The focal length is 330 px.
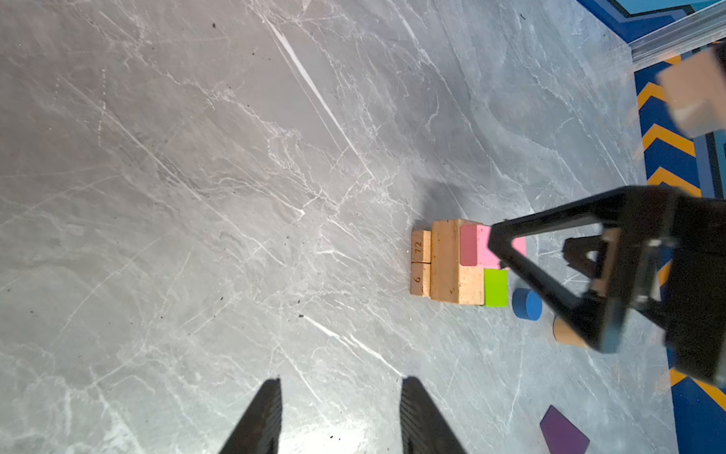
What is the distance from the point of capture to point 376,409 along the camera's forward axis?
25.2cm

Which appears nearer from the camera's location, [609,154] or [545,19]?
[545,19]

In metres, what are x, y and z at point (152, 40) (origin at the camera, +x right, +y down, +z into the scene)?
(-0.125, -0.104, 0.181)

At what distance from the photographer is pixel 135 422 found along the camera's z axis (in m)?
0.167

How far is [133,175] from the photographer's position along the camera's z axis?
0.173 metres

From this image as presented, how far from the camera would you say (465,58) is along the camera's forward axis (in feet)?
1.149

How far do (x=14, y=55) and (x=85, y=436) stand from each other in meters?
0.179

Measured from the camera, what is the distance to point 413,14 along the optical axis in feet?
1.019

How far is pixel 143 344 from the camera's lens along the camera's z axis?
171 millimetres

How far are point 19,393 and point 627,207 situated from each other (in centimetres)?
28.4

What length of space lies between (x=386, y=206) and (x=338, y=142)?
0.063 meters

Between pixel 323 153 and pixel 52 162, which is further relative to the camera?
pixel 323 153

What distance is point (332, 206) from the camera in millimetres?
243

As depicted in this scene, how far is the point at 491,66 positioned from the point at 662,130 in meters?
0.533

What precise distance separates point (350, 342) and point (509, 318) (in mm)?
196

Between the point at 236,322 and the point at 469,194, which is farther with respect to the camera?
the point at 469,194

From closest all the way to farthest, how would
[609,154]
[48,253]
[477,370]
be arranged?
[48,253]
[477,370]
[609,154]

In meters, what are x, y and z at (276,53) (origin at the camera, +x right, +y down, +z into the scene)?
(-0.063, -0.117, 0.227)

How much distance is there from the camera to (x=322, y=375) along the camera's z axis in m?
0.229

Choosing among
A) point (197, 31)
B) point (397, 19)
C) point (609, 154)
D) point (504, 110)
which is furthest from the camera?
point (609, 154)

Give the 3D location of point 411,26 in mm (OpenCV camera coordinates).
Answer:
(45, -179, 307)

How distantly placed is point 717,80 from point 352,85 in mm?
206

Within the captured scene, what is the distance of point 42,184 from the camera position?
150mm
